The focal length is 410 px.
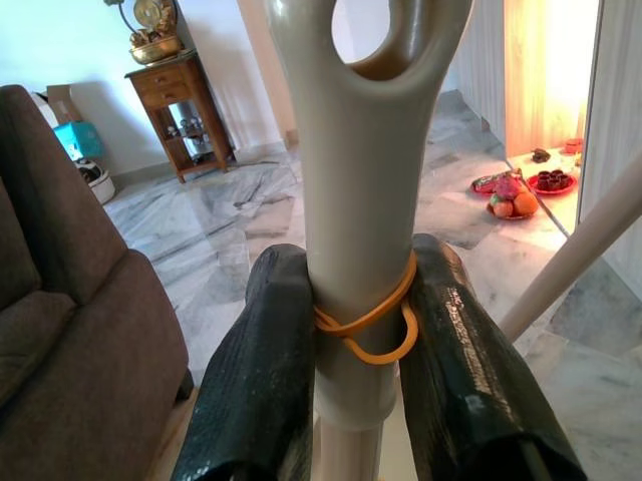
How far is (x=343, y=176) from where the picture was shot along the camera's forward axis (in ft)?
0.21

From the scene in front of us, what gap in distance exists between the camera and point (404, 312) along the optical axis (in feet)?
0.24

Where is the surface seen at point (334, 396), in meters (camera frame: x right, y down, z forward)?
(0.003, 0.036, 0.092)

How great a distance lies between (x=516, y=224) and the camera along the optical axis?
1381 mm

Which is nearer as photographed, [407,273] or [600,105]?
[407,273]

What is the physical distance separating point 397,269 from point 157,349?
0.96 metres

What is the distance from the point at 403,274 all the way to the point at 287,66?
0.133 feet

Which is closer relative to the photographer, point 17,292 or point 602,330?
point 17,292

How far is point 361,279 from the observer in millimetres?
72

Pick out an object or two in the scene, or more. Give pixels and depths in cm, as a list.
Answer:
- pale broom handle [364, 252]: 6.9 cm

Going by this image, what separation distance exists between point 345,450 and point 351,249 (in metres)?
0.07

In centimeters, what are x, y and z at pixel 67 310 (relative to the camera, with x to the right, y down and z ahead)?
(-48.0, 13.6, 77.1)

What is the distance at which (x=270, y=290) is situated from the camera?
0.223ft

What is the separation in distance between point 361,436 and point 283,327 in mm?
66

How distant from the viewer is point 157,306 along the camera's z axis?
935 mm

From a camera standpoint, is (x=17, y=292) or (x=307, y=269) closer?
(x=307, y=269)

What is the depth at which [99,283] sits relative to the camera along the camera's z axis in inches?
32.45

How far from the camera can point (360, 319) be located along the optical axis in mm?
75
